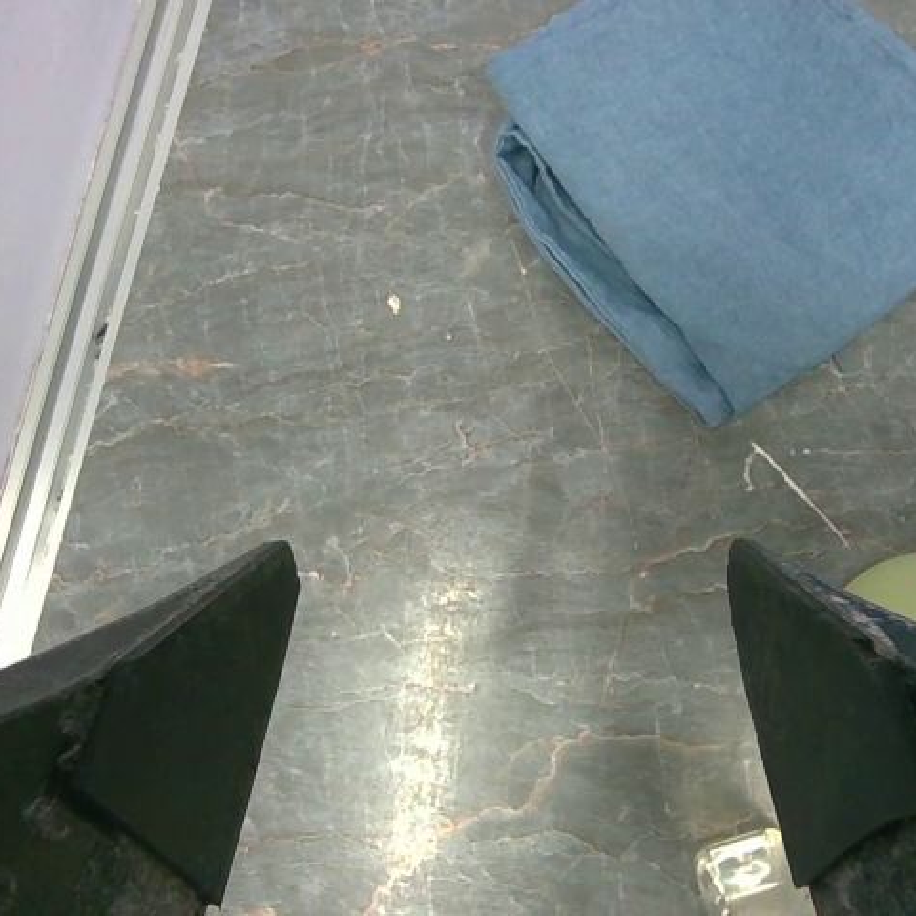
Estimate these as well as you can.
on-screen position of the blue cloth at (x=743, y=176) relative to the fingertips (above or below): above
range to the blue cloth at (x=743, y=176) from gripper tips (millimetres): 297
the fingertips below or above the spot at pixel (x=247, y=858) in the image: above
